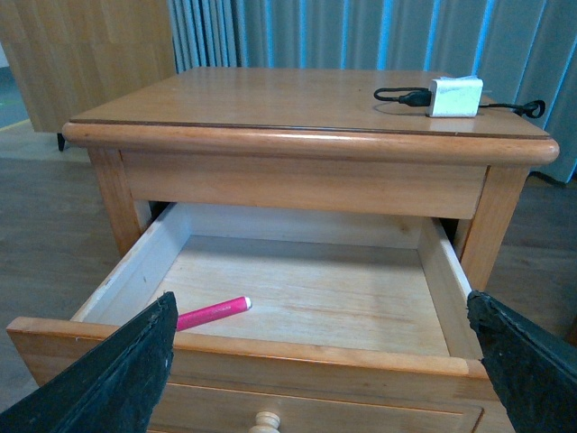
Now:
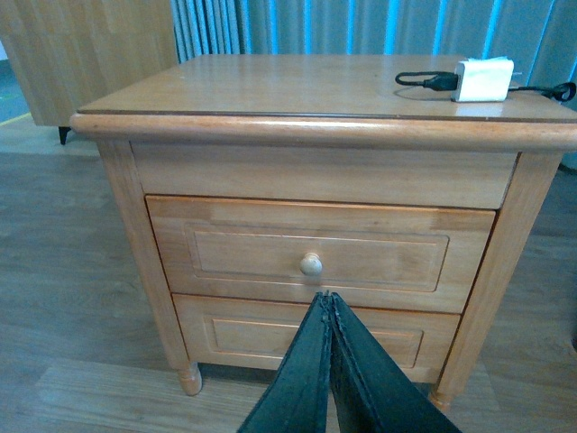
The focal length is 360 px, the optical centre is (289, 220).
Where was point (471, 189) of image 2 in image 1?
[445, 200]
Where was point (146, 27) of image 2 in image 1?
[145, 38]
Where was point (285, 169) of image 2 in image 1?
[267, 178]
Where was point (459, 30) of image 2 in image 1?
[449, 46]
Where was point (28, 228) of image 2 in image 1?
[23, 233]
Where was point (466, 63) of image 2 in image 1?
[438, 81]
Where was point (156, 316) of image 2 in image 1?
hidden
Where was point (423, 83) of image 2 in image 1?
[398, 99]
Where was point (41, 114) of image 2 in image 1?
[40, 120]
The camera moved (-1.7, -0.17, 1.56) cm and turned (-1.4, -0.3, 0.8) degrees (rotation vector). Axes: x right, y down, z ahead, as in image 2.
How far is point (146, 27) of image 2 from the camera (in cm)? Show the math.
Match in image 1: (145, 38)
Lens distortion: small
Corrected for the turn = (145, 38) rotated by (1.4, 0.3, -0.8) degrees = (143, 29)
Disparity in x = 143 - 146 = -3 px, too small to triangulate
Depth by eye ~ 121.4 cm
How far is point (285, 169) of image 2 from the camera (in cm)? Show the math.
Match in image 1: (267, 178)
Lens distortion: small
Corrected for the turn = (267, 178) rotated by (1.4, 0.3, -0.8) degrees = (268, 169)
Disparity in x = 268 - 285 = -17 px
Pixels from centre = 268 - 289 = -21 px
Depth = (focal length * move right - pixels from centre * move ahead) / disparity = (360 * (-1.7) - (-21) * 1.56) / (-17) = (-612 - (-32.76)) / (-17) = -579.24 / (-17) = 34.1 cm
